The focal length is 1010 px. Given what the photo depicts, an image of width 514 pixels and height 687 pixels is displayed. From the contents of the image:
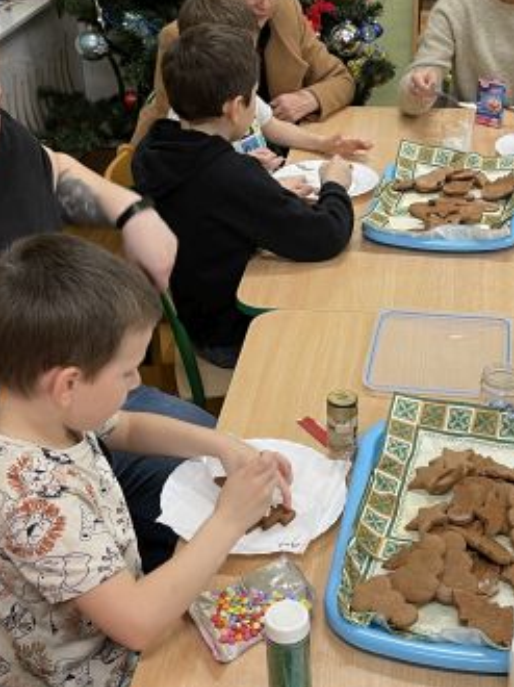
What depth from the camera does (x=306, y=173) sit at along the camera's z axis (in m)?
2.81

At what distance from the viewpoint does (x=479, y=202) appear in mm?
2609

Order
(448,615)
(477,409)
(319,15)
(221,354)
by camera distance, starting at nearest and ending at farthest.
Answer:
(448,615) < (477,409) < (221,354) < (319,15)

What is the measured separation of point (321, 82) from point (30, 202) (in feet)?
5.23

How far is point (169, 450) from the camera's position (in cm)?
181

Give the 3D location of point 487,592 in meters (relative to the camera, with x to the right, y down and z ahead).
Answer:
(0.32, 0.34, 1.39)

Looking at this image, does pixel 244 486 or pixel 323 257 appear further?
pixel 323 257

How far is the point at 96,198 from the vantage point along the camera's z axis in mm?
2358

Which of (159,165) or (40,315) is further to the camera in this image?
(159,165)

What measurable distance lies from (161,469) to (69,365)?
721 millimetres

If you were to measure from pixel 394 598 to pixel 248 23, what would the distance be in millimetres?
1823

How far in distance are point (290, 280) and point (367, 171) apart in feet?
2.06

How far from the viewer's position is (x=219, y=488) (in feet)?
5.52

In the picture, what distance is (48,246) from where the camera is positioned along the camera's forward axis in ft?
5.04

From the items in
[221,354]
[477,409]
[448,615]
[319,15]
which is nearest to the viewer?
[448,615]

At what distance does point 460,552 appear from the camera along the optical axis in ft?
4.75

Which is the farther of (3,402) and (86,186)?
(86,186)

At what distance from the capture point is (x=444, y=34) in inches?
140

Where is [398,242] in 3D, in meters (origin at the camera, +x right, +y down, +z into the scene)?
(0.35, -0.25, 2.48)

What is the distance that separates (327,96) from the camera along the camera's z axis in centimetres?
338

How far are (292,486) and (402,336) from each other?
57 centimetres

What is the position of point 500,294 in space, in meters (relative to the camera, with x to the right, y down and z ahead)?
(0.55, -0.11, 2.25)

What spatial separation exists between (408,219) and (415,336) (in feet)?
1.89
